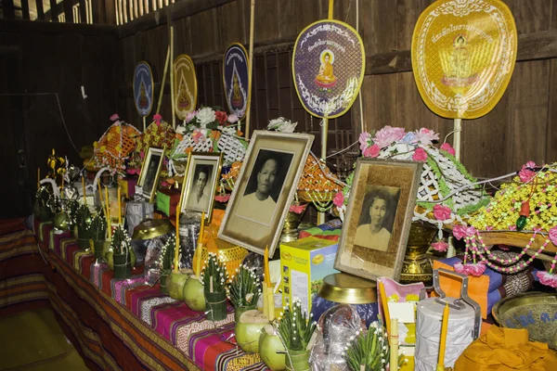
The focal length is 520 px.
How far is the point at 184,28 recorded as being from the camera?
4012mm

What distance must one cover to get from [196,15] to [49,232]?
1844mm

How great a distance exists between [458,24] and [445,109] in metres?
0.33

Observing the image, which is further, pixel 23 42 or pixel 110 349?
pixel 23 42

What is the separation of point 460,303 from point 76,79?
4.66 meters

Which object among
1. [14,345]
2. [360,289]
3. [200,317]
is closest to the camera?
[360,289]

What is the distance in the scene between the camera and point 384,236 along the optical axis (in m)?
1.62

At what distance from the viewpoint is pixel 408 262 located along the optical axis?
1681 mm

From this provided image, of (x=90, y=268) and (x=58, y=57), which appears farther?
(x=58, y=57)

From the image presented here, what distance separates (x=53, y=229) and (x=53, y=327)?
0.95 metres

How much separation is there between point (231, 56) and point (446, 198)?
2.28m

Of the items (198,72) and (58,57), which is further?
(58,57)

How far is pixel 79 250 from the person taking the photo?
9.61 feet

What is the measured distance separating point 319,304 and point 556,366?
66 cm

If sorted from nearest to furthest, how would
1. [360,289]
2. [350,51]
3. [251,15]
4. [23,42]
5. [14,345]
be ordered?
[360,289]
[350,51]
[251,15]
[14,345]
[23,42]

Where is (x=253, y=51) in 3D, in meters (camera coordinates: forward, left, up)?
(3.23, 0.15, 0.83)

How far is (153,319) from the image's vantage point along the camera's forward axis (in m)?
1.97

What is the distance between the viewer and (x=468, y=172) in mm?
1901

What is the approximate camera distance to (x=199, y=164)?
8.85ft

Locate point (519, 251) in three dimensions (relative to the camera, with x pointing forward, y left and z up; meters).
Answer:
(1.61, -0.74, -0.20)

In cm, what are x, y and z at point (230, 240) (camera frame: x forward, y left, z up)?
(211, 19, -22)

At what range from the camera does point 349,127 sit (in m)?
2.66

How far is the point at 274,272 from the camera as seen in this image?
1897 mm
